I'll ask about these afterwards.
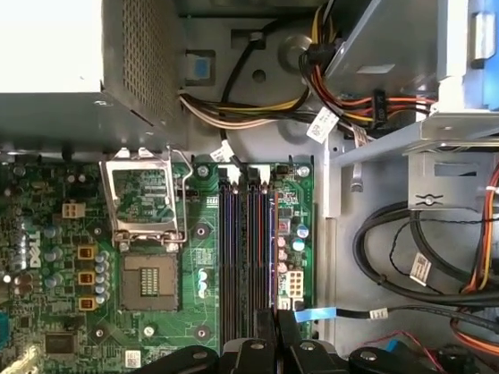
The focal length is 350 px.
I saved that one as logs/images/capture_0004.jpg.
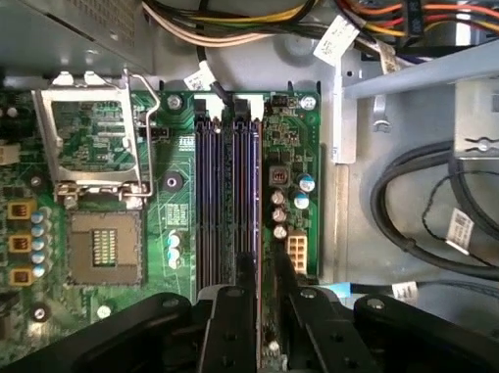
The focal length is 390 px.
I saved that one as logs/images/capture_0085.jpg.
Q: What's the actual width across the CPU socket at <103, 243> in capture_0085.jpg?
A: About 4.0 centimetres.
